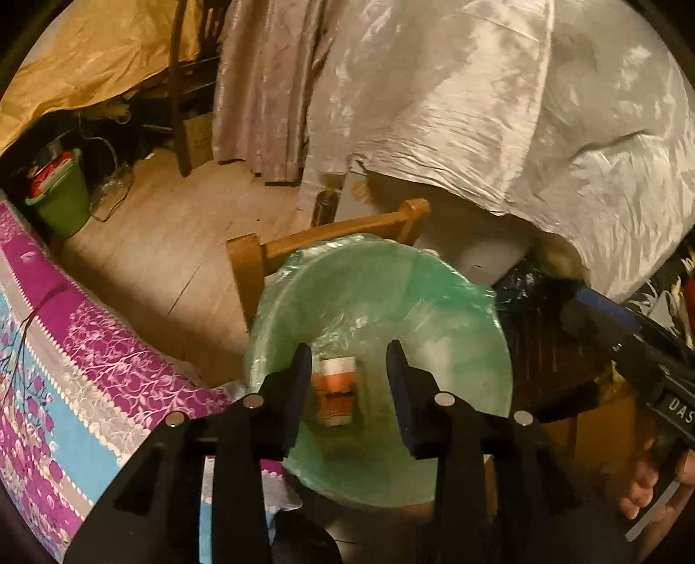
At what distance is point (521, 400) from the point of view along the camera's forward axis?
0.59m

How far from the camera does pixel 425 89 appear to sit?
297mm

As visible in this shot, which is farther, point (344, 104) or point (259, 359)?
point (344, 104)

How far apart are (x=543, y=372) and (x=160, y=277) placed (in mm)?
1219

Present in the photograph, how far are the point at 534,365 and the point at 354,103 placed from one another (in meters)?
0.87

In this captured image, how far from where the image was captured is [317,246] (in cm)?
26.4

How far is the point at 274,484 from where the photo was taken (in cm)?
18.3

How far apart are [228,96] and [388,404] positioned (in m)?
1.18

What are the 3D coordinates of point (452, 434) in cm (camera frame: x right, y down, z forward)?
(2.8, 4.0, 6.1)

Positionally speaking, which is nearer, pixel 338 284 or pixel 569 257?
pixel 338 284

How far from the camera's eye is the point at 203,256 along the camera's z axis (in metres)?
0.83

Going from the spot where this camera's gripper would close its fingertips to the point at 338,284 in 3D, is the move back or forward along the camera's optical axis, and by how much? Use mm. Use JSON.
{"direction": "forward", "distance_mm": 143}

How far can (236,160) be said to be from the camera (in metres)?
1.12

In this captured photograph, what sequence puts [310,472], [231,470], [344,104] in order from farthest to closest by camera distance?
1. [344,104]
2. [310,472]
3. [231,470]

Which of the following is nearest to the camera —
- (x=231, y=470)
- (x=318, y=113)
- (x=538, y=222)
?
(x=231, y=470)

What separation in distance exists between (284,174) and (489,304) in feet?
3.30

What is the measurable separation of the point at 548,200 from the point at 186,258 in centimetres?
104.7

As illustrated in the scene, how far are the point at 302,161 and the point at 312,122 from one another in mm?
307

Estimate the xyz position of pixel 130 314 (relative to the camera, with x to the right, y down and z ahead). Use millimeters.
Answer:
(-721, 93, 650)

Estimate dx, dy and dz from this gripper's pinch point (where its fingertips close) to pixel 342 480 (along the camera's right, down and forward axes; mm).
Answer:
(-5, 118, 39)

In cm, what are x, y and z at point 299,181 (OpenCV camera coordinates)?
(-22.2, -46.4, 110.1)

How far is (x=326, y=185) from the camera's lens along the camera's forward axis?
876 mm

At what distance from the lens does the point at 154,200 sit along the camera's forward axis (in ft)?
2.92

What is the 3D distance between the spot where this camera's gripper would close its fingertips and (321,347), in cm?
18.2

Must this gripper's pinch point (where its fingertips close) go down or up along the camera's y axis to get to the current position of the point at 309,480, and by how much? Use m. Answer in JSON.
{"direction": "down", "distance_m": 0.098}

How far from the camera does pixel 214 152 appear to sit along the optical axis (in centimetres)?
100.0
